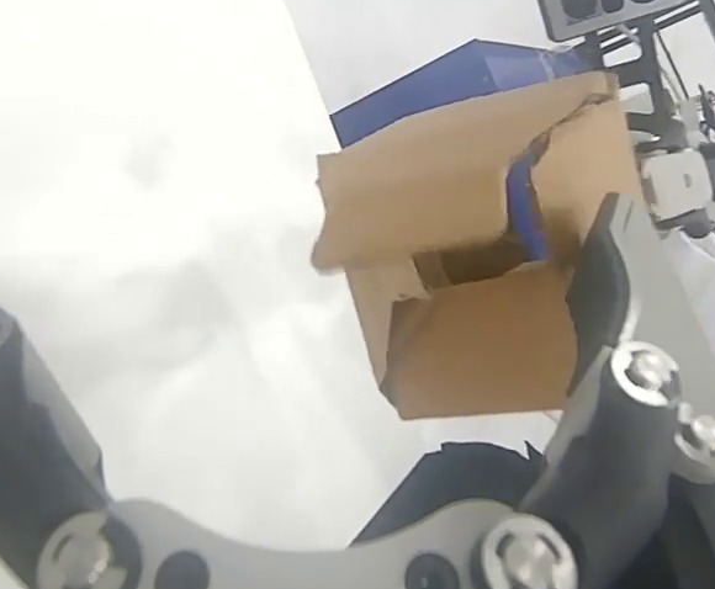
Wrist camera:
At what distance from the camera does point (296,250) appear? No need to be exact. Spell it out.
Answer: Fifty-five centimetres.
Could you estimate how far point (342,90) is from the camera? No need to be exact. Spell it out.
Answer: Two hundred six centimetres.
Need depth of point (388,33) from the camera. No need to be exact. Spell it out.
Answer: Two hundred fifty centimetres.
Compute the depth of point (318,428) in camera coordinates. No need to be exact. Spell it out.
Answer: Fifty-two centimetres.
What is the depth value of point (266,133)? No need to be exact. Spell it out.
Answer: Fifty-five centimetres.
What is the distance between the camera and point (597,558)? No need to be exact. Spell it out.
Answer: Seven centimetres.
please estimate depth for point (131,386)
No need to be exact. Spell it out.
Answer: Thirty-nine centimetres.
